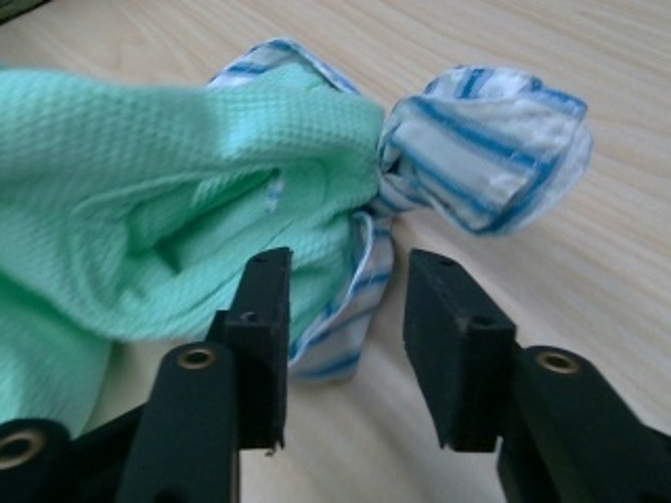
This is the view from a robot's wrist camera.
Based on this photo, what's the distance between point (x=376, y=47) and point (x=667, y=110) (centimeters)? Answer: 12.6
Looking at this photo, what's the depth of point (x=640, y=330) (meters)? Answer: 0.147
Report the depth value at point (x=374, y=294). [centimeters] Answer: 13.5
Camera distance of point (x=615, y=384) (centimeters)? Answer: 13.8
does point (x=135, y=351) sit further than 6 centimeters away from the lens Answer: Yes
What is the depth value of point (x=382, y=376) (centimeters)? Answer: 14.2
